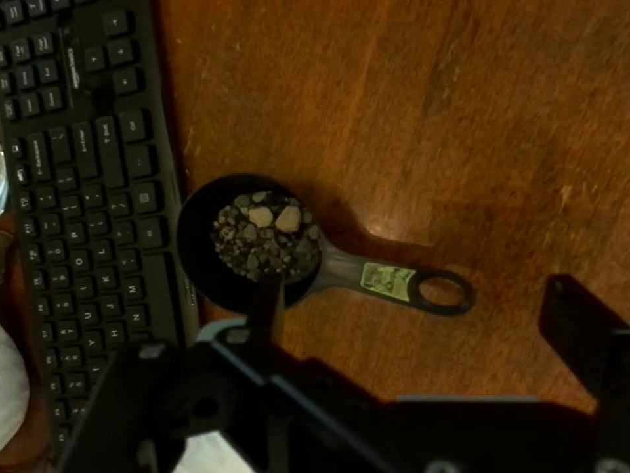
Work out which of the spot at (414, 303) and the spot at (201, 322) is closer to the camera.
The spot at (414, 303).
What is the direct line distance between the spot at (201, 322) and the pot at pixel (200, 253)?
5.4 cm.
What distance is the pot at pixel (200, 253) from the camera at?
30.4 cm.
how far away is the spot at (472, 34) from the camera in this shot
26.6 cm.
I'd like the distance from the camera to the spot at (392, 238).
28.9 cm.
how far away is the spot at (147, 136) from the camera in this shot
32.2 cm.
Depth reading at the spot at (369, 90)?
28.7 cm.
